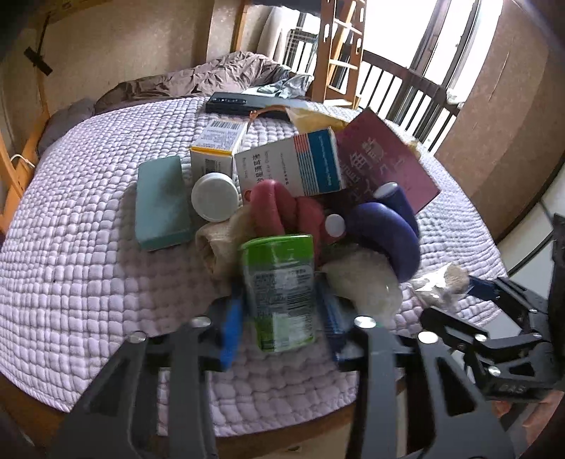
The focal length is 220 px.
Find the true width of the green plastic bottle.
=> Approximately 3.2 cm
